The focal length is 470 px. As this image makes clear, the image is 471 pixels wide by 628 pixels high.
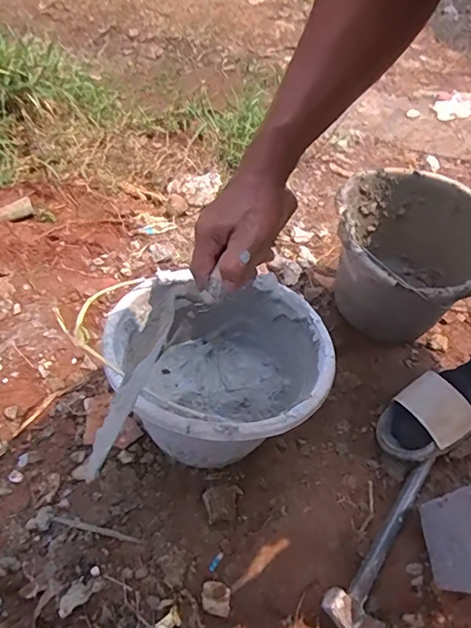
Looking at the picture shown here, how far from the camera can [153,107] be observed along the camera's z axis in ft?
4.283

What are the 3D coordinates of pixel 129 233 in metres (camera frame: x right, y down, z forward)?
(-0.215, -0.162, 0.961)

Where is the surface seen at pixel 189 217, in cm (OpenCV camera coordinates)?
(-9.7, -20.2, 100.1)

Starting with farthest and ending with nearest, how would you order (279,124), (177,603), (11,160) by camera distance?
(11,160), (177,603), (279,124)

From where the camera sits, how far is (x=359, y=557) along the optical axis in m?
0.599

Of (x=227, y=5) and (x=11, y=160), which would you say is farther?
(x=227, y=5)

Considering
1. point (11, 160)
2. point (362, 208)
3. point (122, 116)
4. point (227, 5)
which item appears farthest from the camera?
point (227, 5)

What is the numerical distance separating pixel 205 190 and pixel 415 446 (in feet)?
2.194

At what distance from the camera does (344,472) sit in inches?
27.07

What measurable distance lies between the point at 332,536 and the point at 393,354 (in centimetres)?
34.0

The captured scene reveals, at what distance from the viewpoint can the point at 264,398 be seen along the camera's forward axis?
695 mm

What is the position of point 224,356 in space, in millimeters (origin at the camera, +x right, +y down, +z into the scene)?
(-17, 67, 737)

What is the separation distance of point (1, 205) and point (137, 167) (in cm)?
30.8

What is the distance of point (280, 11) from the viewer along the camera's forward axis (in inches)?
66.44

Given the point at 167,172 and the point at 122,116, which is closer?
the point at 167,172

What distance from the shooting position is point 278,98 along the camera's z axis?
37.4cm

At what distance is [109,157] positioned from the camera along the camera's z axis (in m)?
1.129

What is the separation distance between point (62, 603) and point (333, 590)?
31.9 cm

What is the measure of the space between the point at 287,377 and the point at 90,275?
41.7 cm

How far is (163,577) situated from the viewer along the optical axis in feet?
1.875

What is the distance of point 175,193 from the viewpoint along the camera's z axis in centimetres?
103.9

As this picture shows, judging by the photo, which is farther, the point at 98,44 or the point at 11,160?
the point at 98,44

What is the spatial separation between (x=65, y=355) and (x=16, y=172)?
520mm
